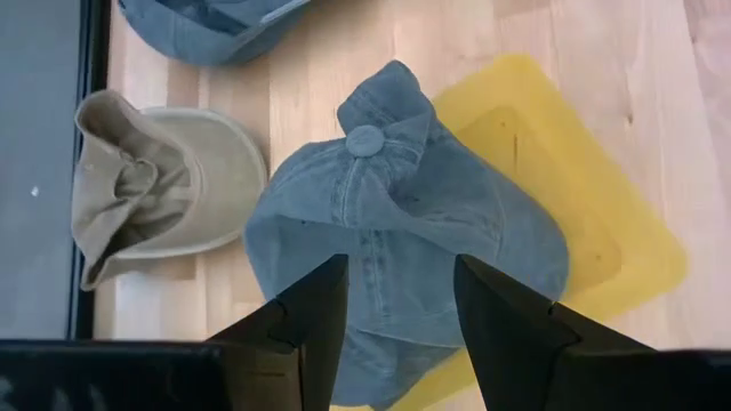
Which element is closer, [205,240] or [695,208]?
[695,208]

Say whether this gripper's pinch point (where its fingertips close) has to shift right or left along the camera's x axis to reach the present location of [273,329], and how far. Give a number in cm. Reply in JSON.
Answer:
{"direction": "left", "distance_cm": 2.6}

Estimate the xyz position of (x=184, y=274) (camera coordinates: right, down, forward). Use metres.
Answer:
(-0.202, 0.072, 0.402)

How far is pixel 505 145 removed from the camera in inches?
12.57

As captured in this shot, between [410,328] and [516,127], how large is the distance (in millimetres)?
207

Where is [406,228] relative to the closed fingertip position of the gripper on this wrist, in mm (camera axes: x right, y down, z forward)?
(7, -10, 56)

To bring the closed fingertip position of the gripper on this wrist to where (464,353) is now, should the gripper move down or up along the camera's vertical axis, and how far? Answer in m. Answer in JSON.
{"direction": "down", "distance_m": 0.099}

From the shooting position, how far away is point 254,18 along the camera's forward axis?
1.335 ft

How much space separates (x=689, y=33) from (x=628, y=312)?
0.740ft

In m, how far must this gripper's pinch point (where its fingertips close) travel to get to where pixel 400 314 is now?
0.101

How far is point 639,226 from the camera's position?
0.282 metres

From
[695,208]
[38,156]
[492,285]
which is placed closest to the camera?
[492,285]

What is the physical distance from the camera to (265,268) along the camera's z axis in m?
0.204

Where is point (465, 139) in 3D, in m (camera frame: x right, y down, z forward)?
(0.086, -0.062, 0.331)

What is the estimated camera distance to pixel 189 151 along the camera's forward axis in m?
0.414

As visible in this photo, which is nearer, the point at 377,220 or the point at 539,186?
the point at 377,220

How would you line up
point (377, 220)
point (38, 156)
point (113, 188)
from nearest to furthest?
point (377, 220) < point (113, 188) < point (38, 156)

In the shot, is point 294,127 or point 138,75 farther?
point 138,75

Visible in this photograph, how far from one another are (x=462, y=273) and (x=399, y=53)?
0.317 m

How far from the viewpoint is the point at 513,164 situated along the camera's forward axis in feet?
1.032

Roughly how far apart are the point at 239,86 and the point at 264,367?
42.8cm

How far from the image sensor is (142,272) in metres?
0.420

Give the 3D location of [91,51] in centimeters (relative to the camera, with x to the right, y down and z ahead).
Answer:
(-36.0, -20.5, 47.5)

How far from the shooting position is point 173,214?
415 millimetres

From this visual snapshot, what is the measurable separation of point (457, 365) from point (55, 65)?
627 mm

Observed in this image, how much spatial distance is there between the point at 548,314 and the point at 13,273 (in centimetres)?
64.3

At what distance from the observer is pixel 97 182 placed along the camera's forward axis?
0.421 metres
